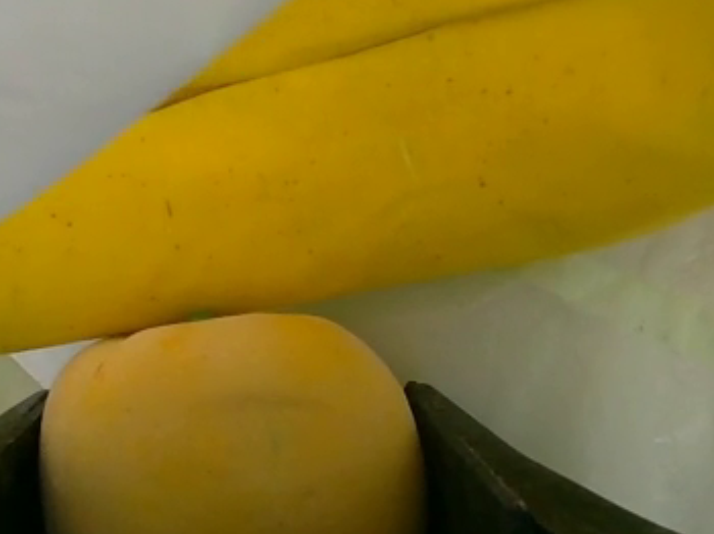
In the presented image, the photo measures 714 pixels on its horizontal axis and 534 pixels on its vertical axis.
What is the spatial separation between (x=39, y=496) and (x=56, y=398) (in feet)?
0.06

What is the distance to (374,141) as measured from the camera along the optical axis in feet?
0.40

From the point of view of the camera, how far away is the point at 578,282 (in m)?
0.15

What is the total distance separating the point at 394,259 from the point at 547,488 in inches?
1.77

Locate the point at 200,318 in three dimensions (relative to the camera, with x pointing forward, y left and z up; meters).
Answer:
(0.127, 0.025, -0.008)

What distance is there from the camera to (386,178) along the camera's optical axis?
0.12 meters

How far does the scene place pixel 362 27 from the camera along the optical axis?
12.4cm

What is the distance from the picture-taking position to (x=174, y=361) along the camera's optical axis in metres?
0.11

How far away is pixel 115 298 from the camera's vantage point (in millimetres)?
123

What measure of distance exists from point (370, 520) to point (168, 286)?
4.7 centimetres

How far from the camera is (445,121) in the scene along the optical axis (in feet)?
0.39

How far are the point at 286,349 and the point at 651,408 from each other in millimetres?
67

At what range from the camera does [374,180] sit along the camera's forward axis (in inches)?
4.87

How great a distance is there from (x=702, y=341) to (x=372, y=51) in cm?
7.4

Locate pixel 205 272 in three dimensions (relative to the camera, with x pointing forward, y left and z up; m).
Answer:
(0.124, 0.024, -0.001)

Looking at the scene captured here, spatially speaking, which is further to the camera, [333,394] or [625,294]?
[625,294]

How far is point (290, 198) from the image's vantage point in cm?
12.4

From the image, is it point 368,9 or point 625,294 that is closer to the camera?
point 368,9

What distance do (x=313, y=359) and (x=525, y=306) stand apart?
51 mm

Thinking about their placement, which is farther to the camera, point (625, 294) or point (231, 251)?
point (625, 294)

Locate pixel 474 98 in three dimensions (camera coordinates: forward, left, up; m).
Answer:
(0.119, -0.016, 0.024)
